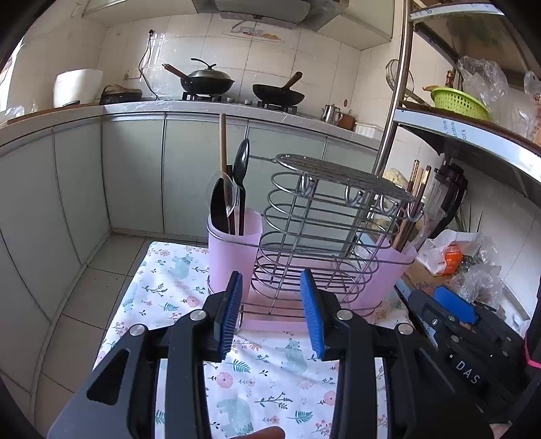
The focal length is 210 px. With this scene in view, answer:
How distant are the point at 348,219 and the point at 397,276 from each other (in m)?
1.016

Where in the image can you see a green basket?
(457, 101)

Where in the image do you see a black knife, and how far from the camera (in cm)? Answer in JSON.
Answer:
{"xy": [218, 206], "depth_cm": 21.3}

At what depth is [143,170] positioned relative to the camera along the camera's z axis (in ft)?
2.861

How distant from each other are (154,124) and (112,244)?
72.1 centimetres

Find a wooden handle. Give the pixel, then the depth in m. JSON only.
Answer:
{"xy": [222, 142], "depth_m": 0.213}

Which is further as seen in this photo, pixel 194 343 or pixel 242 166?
pixel 242 166

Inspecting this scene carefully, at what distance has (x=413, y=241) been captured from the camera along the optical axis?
0.493 meters

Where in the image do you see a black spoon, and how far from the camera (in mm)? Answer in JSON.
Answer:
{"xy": [242, 165], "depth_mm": 220}

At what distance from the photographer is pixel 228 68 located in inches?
44.40

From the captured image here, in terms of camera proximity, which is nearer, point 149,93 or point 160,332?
point 160,332

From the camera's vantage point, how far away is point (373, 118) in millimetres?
1109

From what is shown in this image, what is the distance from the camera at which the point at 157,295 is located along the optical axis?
0.922ft

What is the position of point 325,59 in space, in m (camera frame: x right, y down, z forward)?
(0.407, -1.228, 1.167)

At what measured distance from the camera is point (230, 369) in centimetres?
21.3

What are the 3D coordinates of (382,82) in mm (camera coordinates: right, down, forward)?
(725, -913, 970)

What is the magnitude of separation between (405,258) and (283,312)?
0.186 meters

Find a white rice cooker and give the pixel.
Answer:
(78, 86)

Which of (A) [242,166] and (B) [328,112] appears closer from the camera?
(A) [242,166]

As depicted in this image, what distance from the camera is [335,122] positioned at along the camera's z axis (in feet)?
3.901

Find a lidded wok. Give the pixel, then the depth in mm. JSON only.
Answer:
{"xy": [206, 80], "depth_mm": 883}

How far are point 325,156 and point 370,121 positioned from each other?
1.745 feet

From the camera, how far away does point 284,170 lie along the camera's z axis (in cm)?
100.2
